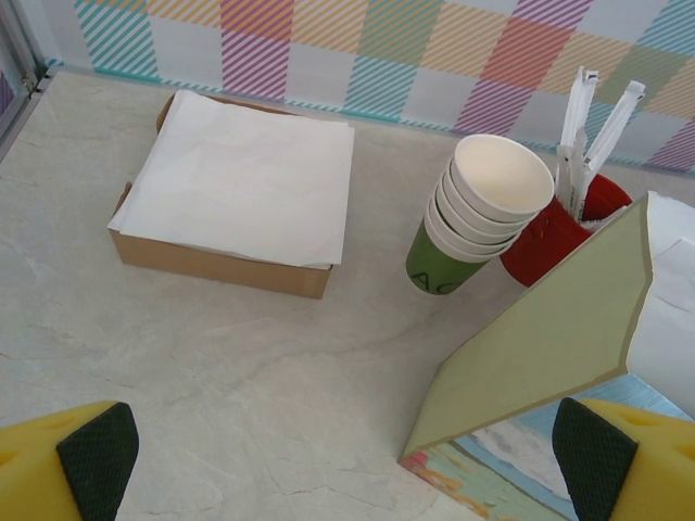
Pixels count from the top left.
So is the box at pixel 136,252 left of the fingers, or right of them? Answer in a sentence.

To line up with the box at pixel 136,252, the gripper must shift left.

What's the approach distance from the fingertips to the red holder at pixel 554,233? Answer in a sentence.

Projected onto the approach axis, the distance from the fingertips to the red holder at pixel 554,233 comes to 34.1 centimeters.

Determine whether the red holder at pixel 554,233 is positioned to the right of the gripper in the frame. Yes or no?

Yes

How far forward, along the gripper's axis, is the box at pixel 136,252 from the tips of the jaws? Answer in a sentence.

Only counting the approach direction, the box at pixel 136,252 is forward of the fingertip plane by 29.6 centimeters.

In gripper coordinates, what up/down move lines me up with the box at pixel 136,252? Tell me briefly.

It's 9.5 centimeters down in the gripper's frame.

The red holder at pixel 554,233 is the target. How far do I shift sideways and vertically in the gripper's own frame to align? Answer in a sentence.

Move the gripper 22.2 centimeters to the right and 9.5 centimeters down.

